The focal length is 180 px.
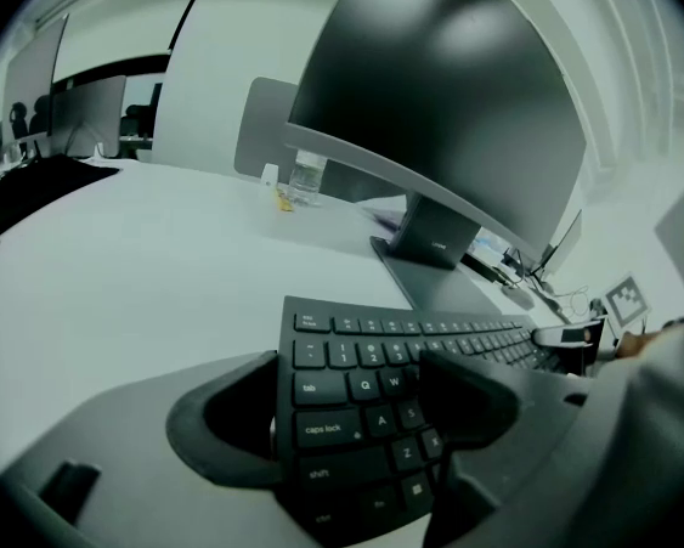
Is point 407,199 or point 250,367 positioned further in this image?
point 407,199

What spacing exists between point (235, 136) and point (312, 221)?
0.41 m

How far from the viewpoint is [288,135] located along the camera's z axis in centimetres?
11.0

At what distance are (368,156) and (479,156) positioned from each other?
0.420 feet

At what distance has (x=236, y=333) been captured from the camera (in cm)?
11.9

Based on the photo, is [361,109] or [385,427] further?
[361,109]

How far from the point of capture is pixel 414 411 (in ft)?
0.28

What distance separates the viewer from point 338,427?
0.241ft

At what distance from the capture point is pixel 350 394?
88 mm

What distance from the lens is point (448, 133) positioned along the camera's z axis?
0.12 metres

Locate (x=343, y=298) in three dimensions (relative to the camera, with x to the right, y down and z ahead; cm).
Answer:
(0.1, 2.4, 18.3)

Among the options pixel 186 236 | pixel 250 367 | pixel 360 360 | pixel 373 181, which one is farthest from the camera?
pixel 373 181

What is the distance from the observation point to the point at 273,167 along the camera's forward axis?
1.308ft

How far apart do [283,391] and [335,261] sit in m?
0.17

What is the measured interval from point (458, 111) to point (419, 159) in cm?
6.6

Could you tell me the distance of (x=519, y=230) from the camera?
0.22 m

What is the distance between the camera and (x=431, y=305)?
0.20 m

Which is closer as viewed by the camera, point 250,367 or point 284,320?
point 250,367

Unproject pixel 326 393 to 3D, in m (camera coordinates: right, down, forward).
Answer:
(-0.009, 0.060, 0.085)

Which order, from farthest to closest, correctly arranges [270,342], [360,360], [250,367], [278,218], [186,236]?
[278,218], [186,236], [270,342], [360,360], [250,367]

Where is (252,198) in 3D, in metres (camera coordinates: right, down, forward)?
(-0.178, -0.145, 0.325)

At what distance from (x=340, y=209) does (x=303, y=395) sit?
432mm

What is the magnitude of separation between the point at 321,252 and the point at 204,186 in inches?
11.80
